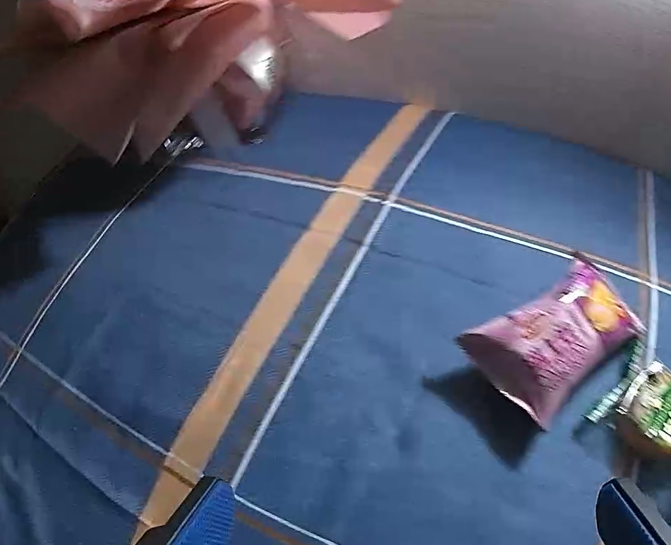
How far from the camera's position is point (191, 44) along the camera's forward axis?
0.246 m

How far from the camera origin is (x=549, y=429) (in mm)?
196

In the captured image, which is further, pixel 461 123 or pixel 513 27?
pixel 461 123

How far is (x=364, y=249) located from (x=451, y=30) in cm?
22.7

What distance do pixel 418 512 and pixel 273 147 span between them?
0.326 metres

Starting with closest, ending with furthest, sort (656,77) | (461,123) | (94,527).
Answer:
(94,527), (656,77), (461,123)

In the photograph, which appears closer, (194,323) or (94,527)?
(94,527)

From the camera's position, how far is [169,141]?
41.4 cm

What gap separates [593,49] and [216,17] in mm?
291

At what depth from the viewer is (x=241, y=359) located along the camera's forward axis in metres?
0.250

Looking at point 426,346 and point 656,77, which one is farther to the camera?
point 656,77

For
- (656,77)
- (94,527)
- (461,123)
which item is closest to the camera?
(94,527)

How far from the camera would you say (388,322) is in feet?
0.828

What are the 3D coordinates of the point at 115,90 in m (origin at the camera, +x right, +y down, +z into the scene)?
(-0.163, -0.138, 0.268)

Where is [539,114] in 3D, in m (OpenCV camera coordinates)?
(0.182, -0.158, 0.359)

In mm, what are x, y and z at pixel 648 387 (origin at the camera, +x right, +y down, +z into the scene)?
(167, 56, 182)

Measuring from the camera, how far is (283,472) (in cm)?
20.4

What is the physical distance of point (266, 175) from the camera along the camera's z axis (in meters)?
0.363

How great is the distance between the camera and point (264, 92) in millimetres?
290

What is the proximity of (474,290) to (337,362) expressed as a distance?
0.314 ft

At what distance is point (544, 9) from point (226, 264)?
325 millimetres

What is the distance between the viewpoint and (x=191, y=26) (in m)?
0.204

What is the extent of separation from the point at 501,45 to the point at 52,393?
45.0 centimetres
